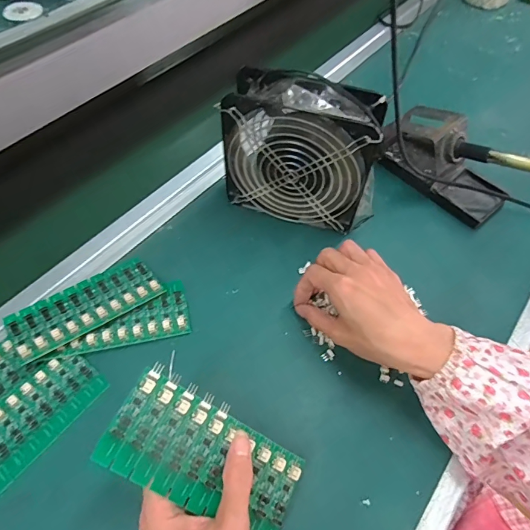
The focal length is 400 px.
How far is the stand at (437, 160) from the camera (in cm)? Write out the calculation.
Edge pixels: (401, 121), (504, 193)
Actual size ≈ 15.2 cm
Apparent size = √((504 − 401)² + (193 − 121)²) = 126 px
Distance = focal length × actual size ÷ apparent size = 400 × 15.2 ÷ 126 = 48.3 cm
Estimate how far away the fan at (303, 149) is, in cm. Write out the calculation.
Edge pixels: (222, 141), (383, 141)
Actual size ≈ 16.8 cm
Apparent size = 383 − 222 = 161 px
Distance = focal length × actual size ÷ apparent size = 400 × 16.8 ÷ 161 = 41.7 cm
